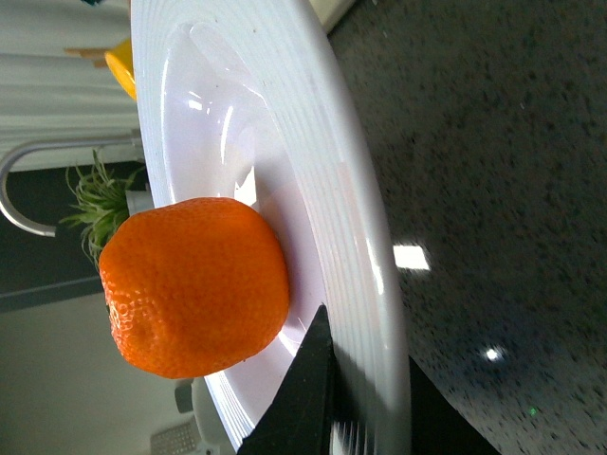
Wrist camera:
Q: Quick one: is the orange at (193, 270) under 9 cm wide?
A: yes
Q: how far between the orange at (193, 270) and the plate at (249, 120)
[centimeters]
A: 6.6 cm
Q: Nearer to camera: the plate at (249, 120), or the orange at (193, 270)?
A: the orange
